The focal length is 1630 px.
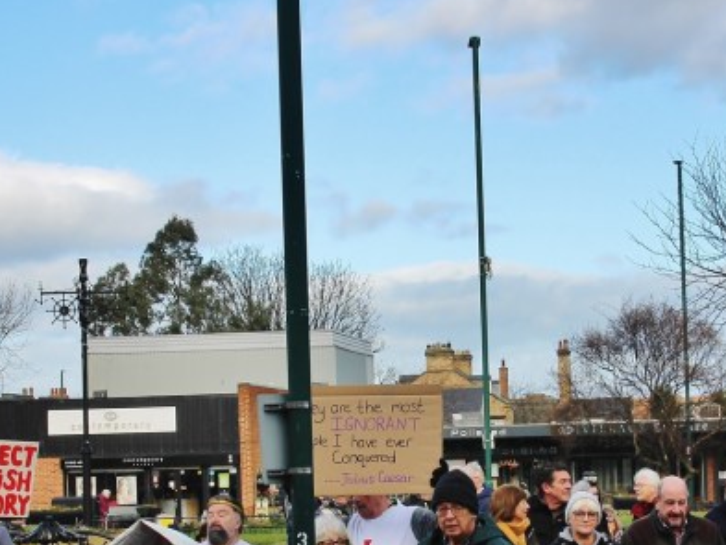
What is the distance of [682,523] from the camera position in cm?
963

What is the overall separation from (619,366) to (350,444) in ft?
171

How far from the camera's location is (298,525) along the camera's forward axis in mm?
6534

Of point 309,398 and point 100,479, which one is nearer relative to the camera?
point 309,398

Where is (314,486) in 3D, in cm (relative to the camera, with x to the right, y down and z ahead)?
(-22, 98, 744)

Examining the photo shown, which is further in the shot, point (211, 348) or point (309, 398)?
point (211, 348)

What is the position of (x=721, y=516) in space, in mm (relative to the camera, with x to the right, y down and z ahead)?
(2371, 1612, 10662)

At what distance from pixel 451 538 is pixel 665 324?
51.3m

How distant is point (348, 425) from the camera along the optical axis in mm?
8571

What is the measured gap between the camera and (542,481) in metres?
11.4

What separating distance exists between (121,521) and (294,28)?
37829 millimetres

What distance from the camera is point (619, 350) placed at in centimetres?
5963

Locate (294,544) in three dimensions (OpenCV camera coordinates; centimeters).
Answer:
(-27, 108, 647)

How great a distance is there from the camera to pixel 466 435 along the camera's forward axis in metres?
74.3

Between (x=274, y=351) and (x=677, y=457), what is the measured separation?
19.3 m

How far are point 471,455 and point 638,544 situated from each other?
210ft

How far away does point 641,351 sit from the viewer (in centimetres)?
5858

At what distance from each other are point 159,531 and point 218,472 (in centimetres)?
5360

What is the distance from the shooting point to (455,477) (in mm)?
8426

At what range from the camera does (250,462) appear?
6348cm
